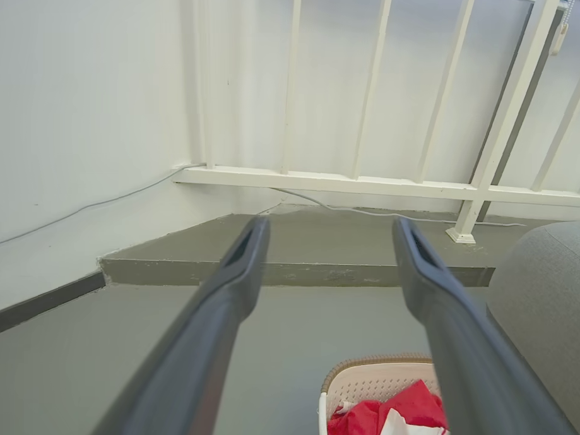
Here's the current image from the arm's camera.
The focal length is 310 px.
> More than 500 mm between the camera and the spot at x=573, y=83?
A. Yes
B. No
A.
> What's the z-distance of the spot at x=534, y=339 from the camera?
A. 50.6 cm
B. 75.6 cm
A.
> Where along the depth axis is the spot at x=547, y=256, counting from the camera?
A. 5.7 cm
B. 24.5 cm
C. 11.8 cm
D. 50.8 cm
D.
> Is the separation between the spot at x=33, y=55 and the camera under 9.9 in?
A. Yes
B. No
B.
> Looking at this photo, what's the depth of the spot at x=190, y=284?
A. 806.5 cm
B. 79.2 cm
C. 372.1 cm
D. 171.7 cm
B.
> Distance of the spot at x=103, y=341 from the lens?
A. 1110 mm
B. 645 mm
B.
